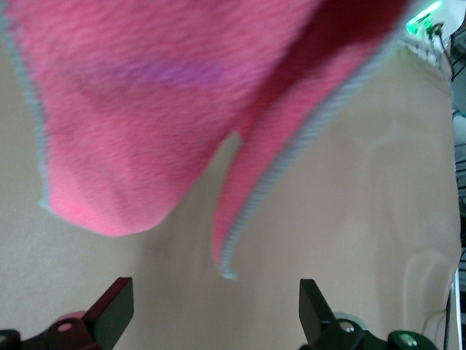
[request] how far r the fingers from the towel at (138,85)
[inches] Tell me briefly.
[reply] From the end effector fingertips to the towel at (138,85) it is 4.6 inches.
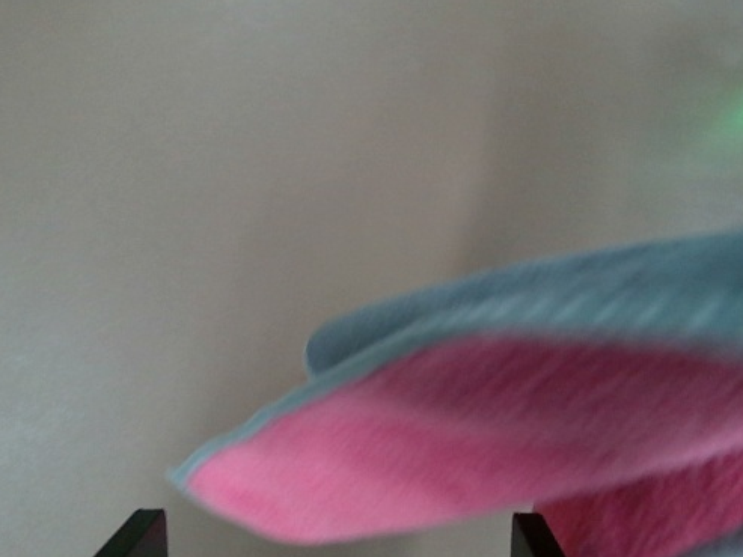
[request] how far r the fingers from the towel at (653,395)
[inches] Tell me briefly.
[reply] From the end effector fingertips to the towel at (653,395) it is 3.6 inches.
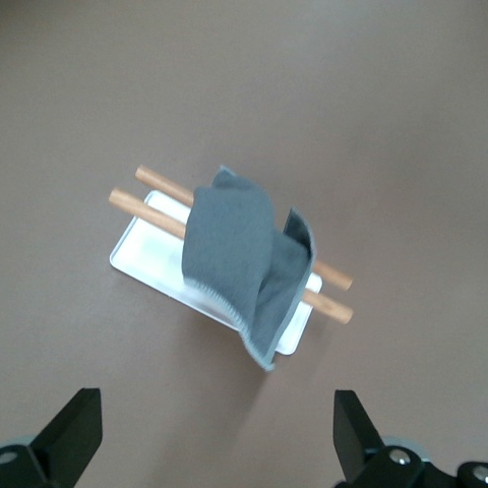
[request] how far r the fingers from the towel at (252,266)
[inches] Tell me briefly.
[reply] From the end effector fingertips to the towel at (252,266) it is 6.8 inches.
